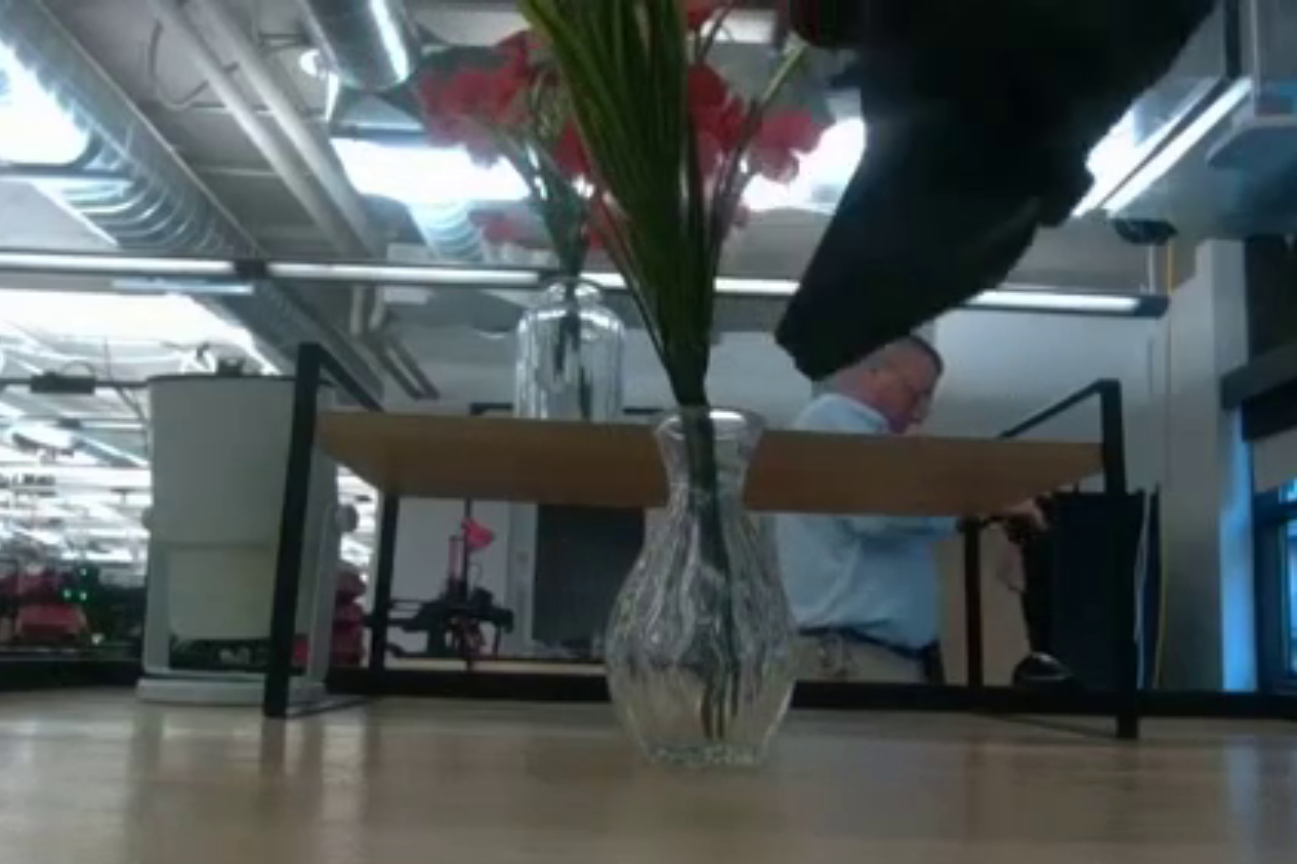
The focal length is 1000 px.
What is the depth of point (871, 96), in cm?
26.0
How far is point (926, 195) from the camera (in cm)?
26.9
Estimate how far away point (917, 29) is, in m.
0.30
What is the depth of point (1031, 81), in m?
0.21
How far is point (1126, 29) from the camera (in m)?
0.21
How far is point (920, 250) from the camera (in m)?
0.27
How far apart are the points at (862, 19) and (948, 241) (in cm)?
9.7
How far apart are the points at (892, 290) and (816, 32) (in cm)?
11.6
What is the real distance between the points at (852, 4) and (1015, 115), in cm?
8.9
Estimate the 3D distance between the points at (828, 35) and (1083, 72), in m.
0.14
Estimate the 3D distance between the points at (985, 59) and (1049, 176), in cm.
10.8
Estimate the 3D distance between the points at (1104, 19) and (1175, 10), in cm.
8.6
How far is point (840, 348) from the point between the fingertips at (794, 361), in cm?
3.1
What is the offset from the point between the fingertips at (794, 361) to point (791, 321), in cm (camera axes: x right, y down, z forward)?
-0.5, -0.5, -3.2
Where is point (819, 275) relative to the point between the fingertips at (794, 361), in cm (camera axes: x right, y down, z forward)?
0.2, -1.7, -3.9
